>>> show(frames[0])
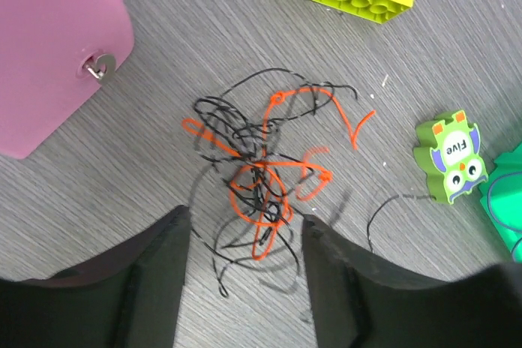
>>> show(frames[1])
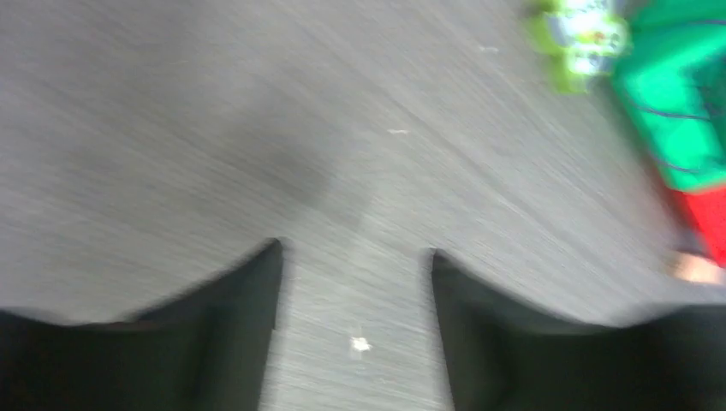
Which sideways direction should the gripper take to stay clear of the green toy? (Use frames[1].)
left
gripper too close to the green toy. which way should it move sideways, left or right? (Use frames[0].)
left
